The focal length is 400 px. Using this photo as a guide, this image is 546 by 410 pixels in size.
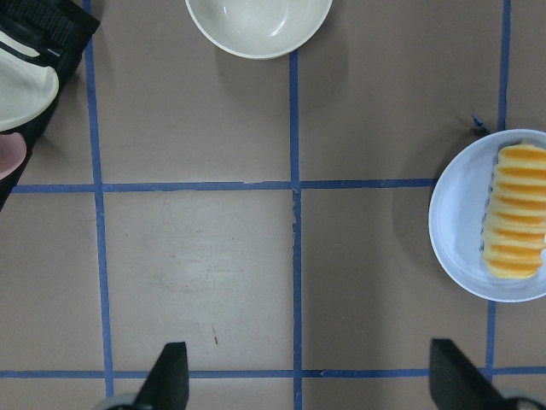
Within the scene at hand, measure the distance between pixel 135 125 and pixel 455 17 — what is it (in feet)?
1.29

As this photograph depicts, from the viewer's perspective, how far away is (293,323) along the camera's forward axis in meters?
0.50

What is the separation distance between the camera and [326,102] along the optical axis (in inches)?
18.35

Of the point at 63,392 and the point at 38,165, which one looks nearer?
the point at 38,165

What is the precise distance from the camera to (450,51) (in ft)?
1.50

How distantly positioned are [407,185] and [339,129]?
10.6 cm

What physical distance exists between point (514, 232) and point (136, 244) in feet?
1.44

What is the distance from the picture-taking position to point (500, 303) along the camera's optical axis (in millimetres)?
491

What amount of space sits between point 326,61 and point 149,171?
0.810 feet

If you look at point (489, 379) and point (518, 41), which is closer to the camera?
point (518, 41)

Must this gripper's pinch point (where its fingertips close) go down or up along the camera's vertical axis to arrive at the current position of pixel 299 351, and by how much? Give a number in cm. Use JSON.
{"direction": "down", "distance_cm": 12.6}

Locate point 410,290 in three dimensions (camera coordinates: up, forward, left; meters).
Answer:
(-0.104, 0.490, -0.168)

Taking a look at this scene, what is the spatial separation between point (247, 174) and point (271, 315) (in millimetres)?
179

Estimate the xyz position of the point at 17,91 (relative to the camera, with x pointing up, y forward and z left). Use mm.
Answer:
(124, 424, 278)

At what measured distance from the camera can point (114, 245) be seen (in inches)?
19.26

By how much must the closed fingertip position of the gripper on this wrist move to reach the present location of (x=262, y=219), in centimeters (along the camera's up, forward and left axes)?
(4.1, 32.3, 2.8)

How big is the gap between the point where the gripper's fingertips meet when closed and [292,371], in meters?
0.38

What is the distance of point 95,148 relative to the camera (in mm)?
476

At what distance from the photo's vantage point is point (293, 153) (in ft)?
1.55

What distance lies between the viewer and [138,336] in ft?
1.65

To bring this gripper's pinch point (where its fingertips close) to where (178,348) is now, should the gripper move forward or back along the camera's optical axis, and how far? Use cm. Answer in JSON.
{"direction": "back", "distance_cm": 2.0}

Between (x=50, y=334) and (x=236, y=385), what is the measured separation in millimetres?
246

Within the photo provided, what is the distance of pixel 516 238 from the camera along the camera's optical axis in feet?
1.42

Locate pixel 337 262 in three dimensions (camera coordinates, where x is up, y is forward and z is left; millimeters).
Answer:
(-69, 487, -76)
